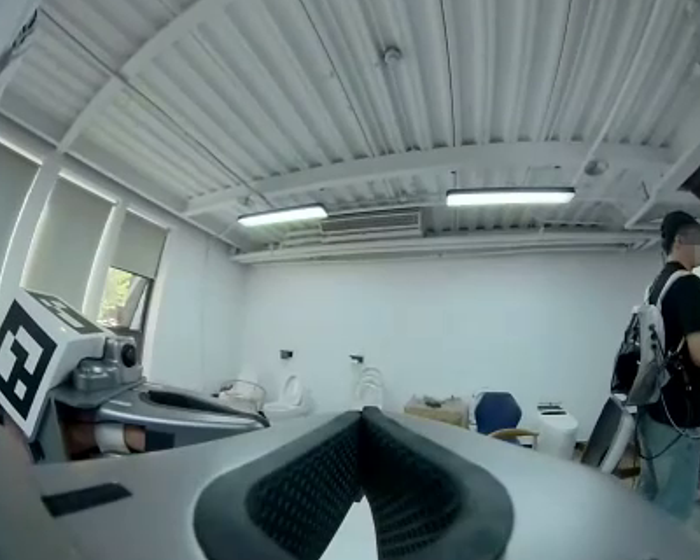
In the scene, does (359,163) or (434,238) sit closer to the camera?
(359,163)

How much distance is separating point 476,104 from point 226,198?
8.914ft

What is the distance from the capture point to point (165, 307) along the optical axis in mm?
3310

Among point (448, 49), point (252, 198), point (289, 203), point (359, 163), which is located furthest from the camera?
point (289, 203)

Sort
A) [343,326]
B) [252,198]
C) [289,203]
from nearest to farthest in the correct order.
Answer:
[252,198]
[289,203]
[343,326]

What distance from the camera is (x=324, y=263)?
4.086 metres

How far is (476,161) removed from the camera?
192.1 centimetres

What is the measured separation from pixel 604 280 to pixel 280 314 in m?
4.686

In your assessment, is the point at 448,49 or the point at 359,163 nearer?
the point at 448,49

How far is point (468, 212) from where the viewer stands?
3025mm

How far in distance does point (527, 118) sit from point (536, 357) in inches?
104.24

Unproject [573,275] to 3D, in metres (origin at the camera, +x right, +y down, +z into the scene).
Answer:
(2.868, -0.051, 2.780)

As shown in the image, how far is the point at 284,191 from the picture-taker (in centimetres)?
262.1

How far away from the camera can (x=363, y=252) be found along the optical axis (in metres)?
3.773

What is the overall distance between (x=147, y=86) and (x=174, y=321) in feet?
9.728

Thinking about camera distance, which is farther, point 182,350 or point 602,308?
point 182,350

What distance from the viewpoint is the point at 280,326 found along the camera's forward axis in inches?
161.16

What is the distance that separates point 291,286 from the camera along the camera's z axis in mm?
4204

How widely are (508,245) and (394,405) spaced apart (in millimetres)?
2450

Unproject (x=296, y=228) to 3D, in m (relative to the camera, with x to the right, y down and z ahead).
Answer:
(-0.792, -0.762, 3.849)

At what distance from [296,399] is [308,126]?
319.4 cm

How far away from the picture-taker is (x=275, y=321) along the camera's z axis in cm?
415.3

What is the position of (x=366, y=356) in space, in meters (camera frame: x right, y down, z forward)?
(0.221, 1.033, 3.507)
